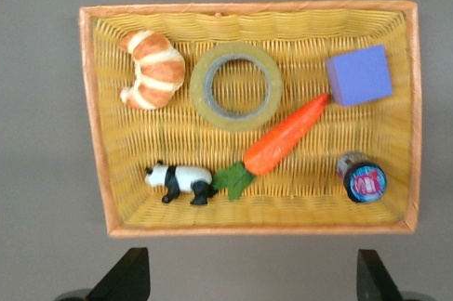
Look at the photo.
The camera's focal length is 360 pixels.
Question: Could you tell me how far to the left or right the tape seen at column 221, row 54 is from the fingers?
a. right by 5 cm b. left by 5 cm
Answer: b

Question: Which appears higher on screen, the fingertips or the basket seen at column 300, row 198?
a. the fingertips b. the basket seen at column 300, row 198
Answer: b

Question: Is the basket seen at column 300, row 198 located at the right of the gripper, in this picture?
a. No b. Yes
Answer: b

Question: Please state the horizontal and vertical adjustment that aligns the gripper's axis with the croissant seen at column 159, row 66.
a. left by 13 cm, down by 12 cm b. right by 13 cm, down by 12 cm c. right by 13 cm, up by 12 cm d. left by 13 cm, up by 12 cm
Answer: d

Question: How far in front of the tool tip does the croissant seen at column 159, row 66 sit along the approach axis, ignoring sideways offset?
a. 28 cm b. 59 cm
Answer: a

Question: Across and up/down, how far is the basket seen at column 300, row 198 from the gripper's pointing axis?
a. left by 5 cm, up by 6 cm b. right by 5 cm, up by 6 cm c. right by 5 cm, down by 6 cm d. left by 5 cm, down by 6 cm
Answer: c

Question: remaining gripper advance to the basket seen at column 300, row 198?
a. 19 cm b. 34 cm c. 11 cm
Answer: b

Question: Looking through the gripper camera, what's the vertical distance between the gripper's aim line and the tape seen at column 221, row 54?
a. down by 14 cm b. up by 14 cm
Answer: b

